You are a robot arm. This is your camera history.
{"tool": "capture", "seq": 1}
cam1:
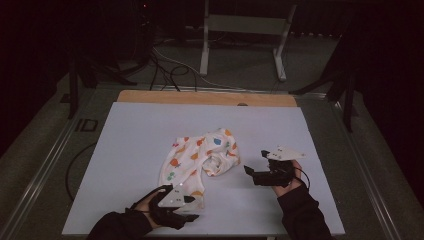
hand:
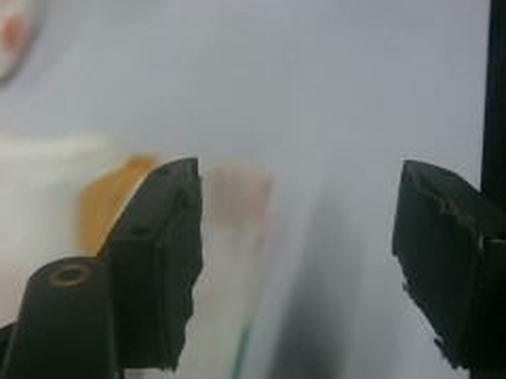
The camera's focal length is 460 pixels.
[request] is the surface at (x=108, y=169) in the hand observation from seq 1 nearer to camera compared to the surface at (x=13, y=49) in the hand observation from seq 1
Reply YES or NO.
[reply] YES.
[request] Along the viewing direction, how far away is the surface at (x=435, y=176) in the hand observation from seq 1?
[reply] 9.5 cm.
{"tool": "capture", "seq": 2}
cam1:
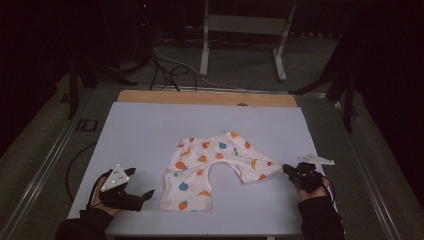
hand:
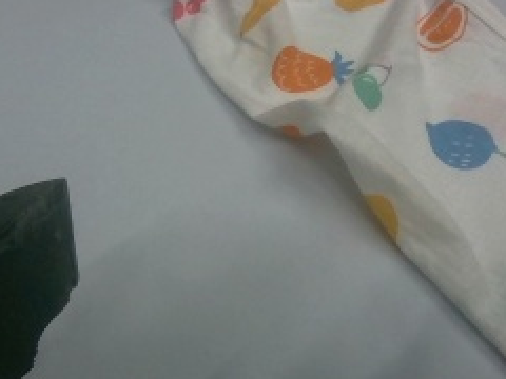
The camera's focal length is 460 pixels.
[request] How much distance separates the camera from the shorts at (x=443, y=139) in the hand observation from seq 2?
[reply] 19.0 cm.
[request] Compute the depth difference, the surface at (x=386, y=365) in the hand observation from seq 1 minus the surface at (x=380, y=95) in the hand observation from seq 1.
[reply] -4.6 cm.
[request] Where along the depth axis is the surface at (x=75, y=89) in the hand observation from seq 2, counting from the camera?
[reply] 20.5 cm.
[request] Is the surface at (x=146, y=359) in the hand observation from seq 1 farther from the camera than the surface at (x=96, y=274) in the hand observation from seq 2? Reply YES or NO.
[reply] NO.
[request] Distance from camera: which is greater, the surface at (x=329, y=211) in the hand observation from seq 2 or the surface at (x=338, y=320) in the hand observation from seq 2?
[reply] The surface at (x=329, y=211) in the hand observation from seq 2.
